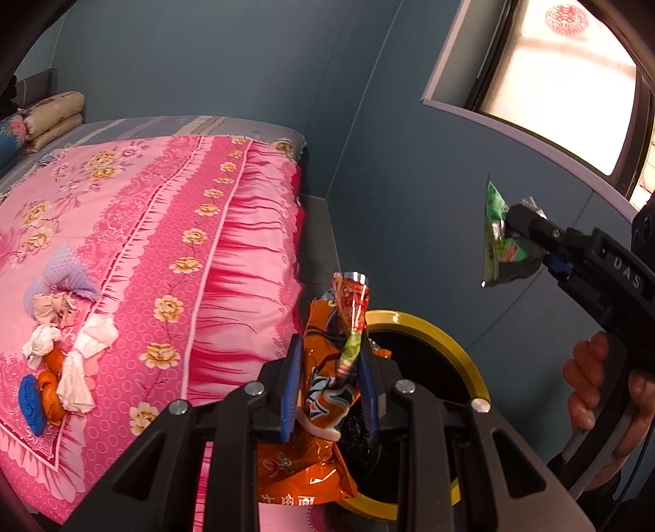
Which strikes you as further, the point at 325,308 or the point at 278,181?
the point at 278,181

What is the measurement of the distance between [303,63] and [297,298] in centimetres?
149.4

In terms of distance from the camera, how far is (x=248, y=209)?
0.53 m

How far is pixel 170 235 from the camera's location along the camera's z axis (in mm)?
418

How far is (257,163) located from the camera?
2.294 feet

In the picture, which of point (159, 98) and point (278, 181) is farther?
point (159, 98)

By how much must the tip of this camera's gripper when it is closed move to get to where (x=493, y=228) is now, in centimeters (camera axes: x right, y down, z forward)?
(11.0, -6.8, 0.7)

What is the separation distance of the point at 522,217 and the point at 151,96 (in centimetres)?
199.5

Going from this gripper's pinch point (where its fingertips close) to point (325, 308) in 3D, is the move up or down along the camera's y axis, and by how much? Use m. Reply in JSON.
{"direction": "up", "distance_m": 0.021}

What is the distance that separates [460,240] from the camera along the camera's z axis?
0.51 metres

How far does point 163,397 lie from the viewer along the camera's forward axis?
8.90 inches

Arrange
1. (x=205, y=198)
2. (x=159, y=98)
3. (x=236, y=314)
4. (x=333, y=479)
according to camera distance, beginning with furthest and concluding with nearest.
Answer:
1. (x=159, y=98)
2. (x=205, y=198)
3. (x=236, y=314)
4. (x=333, y=479)

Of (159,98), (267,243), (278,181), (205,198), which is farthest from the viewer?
(159,98)

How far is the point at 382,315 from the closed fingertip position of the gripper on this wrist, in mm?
216

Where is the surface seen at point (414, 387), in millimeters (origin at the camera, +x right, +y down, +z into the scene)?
(30, 37, 76)

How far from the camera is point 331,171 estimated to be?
1.66 metres

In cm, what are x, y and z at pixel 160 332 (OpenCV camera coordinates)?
(-23.0, 7.5, 28.7)

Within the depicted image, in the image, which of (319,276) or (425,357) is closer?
(425,357)

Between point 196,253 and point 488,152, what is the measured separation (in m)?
0.63

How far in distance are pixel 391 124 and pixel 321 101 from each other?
2.262ft

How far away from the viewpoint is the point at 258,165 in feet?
2.29

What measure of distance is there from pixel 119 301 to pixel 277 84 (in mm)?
1524

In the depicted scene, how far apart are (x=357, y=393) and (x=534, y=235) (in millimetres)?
144

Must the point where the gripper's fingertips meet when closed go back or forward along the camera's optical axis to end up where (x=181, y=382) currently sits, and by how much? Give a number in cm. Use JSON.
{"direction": "forward", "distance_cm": 11.7}

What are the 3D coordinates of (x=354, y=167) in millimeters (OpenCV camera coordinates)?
(150, -612, 1290)

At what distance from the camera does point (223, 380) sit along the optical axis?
0.27 meters

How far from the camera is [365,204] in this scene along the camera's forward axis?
1086 mm
